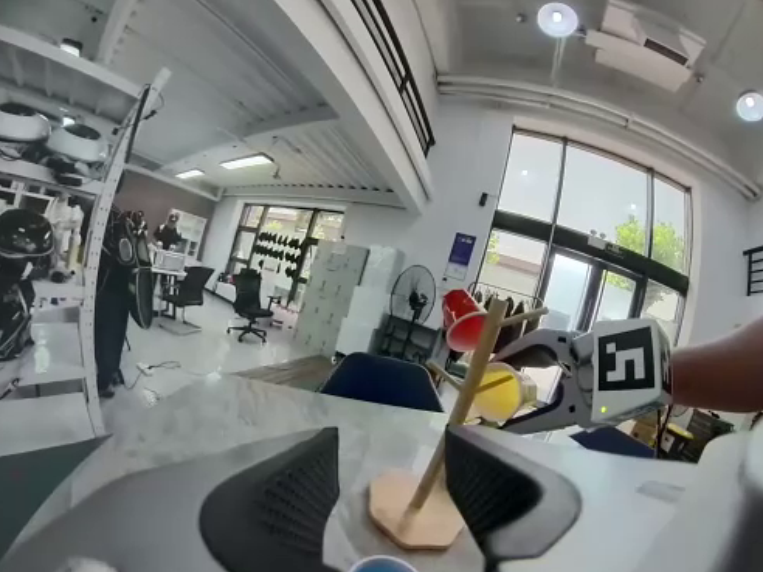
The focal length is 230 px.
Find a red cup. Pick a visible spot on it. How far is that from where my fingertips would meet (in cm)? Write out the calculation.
Where the fingertips would meet: pixel (408, 419), depth ~ 11.0 cm
Red cup: pixel (464, 318), depth ~ 30.0 cm
Ahead = object depth - fingertip depth = 30.0 - 11.0 = 19.0 cm
Right of the fingertips ~ 8.7 cm
Down from the fingertips ~ -4.6 cm
Distance = sqrt(ahead**2 + right**2 + down**2) = sqrt(19.0**2 + 8.7**2 + (-4.6)**2) = 21.4 cm
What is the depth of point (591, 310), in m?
2.942
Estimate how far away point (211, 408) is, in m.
0.368
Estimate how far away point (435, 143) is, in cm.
344.9
